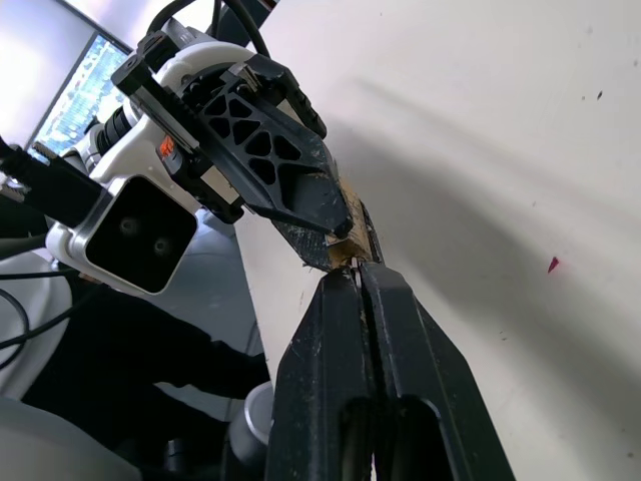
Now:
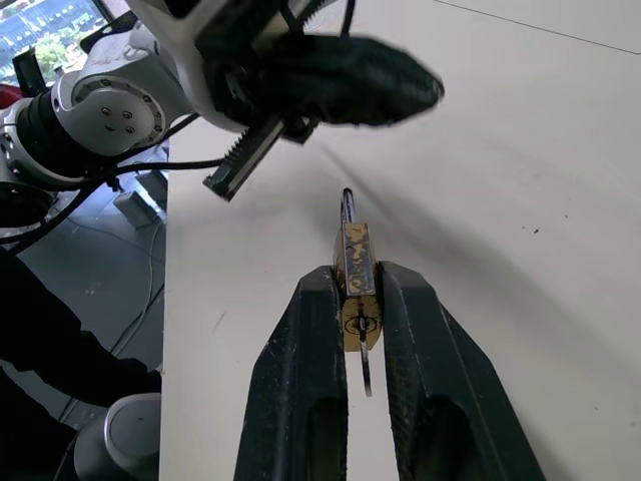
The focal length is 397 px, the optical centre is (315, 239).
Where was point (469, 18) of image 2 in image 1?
out of view
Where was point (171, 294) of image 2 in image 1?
[255, 290]
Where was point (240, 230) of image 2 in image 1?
hidden
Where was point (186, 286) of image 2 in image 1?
[265, 279]
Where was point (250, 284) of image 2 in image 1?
hidden
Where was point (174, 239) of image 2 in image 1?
[246, 241]
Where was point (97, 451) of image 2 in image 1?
[247, 436]
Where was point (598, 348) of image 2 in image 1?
out of view
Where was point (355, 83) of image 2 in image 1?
moved
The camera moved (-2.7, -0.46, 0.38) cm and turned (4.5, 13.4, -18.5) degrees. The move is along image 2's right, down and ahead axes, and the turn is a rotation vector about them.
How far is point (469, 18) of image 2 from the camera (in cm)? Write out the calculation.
In image 1: out of view, so can't triangulate
Depth by eye ≈ 39.6 cm
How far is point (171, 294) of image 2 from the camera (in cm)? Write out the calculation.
In image 1: (255, 290)
Lens distortion: small
With the camera's turn undone = (255, 290) rotated by (-4.5, -13.4, 18.5) degrees = (135, 287)
Shift in x = 135 - 171 = -36 px
Pixels from centre = 135 - 315 = -180 px
Depth = (focal length × move right - pixels from centre × move ahead) / shift = (397 × (-2.7) - (-180) × 0.38) / (-36) = (-1071.9 - (-68.4)) / (-36) = -1003.5 / (-36) = 27.9 cm
